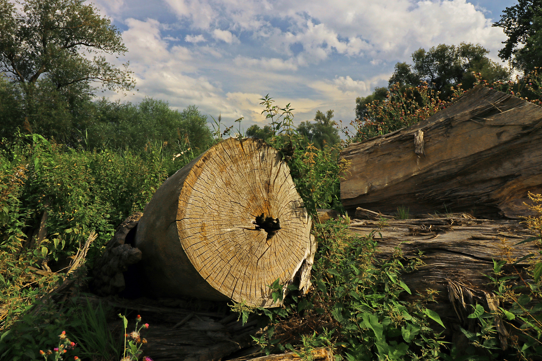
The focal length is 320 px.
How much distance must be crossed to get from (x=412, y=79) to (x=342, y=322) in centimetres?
2594

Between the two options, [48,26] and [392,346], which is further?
[48,26]

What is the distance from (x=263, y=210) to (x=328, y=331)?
3.06 ft

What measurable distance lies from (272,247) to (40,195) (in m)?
3.55

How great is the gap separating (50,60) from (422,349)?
18.6 m

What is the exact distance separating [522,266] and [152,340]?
269 centimetres

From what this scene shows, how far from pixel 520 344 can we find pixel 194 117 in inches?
851

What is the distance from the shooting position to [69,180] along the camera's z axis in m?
4.02

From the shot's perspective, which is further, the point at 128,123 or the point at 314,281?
the point at 128,123

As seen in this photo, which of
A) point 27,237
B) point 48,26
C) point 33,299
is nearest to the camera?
point 33,299

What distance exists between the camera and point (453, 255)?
2596 mm

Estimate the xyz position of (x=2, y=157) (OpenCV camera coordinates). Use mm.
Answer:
(-4597, -388, 5289)

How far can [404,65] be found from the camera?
2483 centimetres

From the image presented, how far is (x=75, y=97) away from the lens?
51.3 feet

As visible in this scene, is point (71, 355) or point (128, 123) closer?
point (71, 355)

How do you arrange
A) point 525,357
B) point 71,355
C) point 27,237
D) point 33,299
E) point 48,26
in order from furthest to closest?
1. point 48,26
2. point 27,237
3. point 33,299
4. point 71,355
5. point 525,357

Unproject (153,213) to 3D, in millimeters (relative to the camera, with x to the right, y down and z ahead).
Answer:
(-868, 244, 2320)

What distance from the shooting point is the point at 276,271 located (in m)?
2.36

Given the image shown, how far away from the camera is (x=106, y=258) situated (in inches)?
101

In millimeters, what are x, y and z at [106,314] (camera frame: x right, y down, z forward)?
(-1317, 1073, 2480)

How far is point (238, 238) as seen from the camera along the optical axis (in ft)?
7.32

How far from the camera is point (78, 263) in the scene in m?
3.32

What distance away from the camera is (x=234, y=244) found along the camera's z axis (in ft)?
7.23
